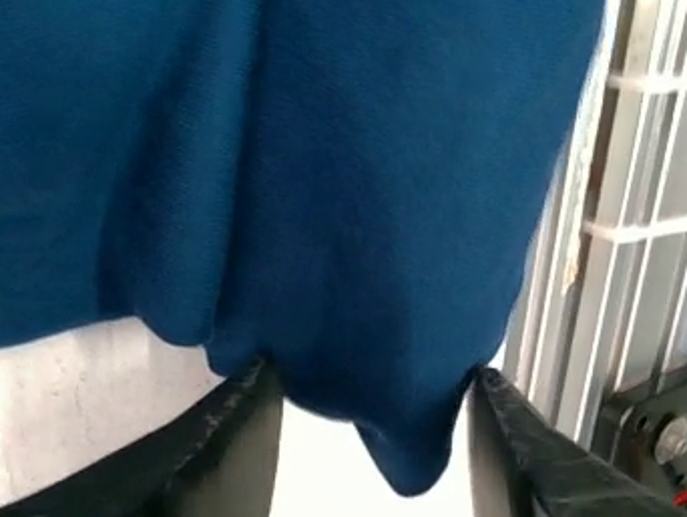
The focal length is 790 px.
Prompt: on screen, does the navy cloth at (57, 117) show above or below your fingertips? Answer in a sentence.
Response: The navy cloth at (57, 117) appears above the fingertips in the image.

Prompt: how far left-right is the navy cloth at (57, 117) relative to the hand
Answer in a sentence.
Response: The off-center distance of the navy cloth at (57, 117) from the gripper centerline is 0.043 meters to the left.

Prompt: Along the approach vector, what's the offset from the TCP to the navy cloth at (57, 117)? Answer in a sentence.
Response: For the fingertips to be even with the navy cloth at (57, 117), the arm must advance 0.007 meters.

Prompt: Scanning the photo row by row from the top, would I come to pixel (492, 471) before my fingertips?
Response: No.

